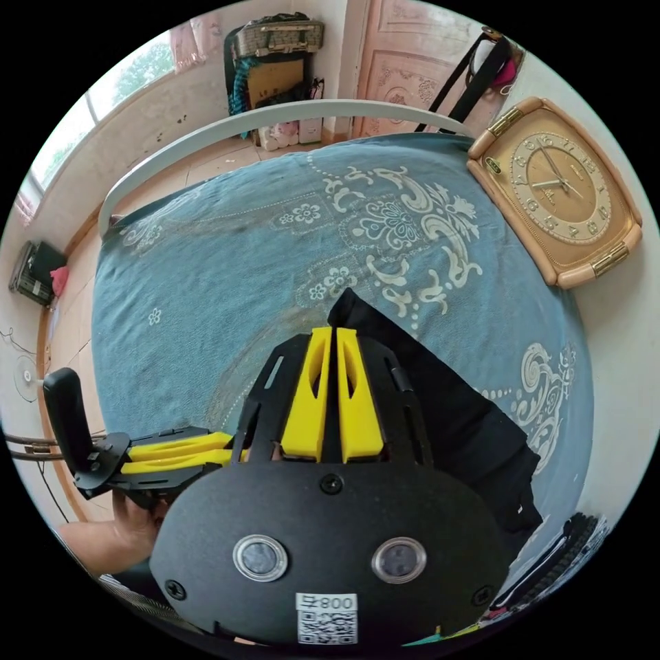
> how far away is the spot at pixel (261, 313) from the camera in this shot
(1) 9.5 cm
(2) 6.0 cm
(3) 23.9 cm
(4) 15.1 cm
(3) 23.9 cm
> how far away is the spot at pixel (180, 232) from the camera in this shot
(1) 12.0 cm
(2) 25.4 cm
(2) 25.4 cm
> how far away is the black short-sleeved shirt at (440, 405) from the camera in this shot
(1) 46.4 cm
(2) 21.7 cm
(2) 21.7 cm
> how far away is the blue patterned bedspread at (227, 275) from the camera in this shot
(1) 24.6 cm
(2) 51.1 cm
(1) 24.6 cm
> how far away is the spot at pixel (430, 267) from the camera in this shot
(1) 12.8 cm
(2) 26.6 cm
(2) 26.6 cm
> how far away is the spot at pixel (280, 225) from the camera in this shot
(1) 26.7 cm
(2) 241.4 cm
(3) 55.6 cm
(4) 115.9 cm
(1) 26.7 cm
